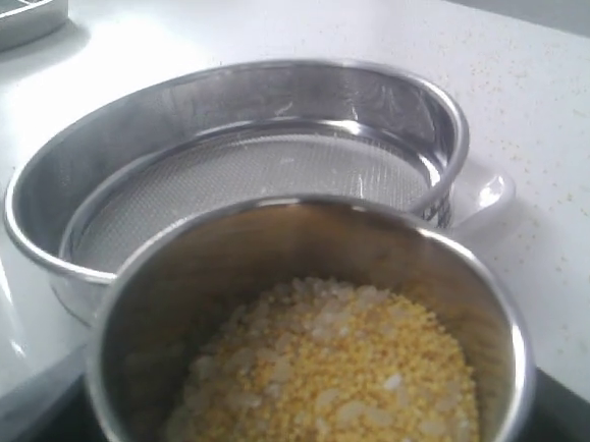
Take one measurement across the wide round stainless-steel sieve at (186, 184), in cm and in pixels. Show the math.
True size ≈ 19.5 cm
Endpoints: (9, 232), (460, 112)
Apparent size = sqrt((460 - 9)^2 + (232 - 112)^2) = 467 px
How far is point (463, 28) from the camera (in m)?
0.511
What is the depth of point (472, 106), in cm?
37.1
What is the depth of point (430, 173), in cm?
27.9
